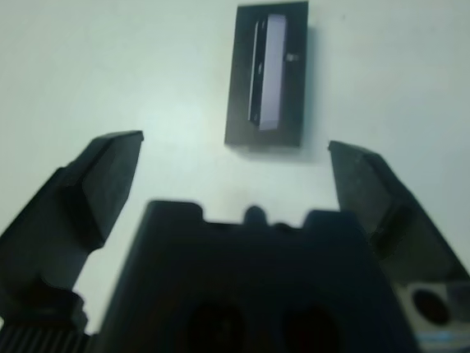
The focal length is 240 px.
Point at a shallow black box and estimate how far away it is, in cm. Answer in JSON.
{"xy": [269, 62], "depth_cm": 18.7}
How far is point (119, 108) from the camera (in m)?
0.237
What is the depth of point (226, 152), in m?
0.209
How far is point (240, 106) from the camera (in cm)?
18.8
